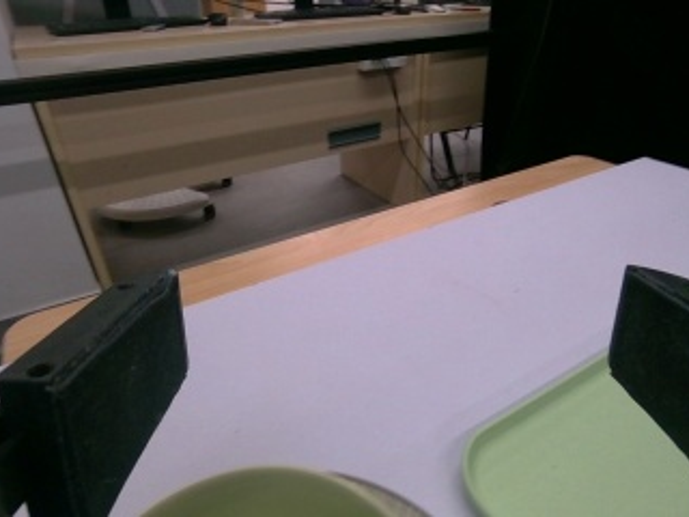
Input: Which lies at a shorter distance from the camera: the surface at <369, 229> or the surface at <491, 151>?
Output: the surface at <369, 229>
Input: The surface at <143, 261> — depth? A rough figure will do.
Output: 163 cm
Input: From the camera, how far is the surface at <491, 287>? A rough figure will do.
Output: 40 cm
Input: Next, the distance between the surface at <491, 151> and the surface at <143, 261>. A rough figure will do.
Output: 128 cm
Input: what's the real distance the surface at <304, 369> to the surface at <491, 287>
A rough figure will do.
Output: 18 cm
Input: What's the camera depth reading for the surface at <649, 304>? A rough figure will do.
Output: 8 cm
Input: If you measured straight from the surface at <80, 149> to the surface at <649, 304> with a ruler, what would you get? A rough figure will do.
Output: 136 cm
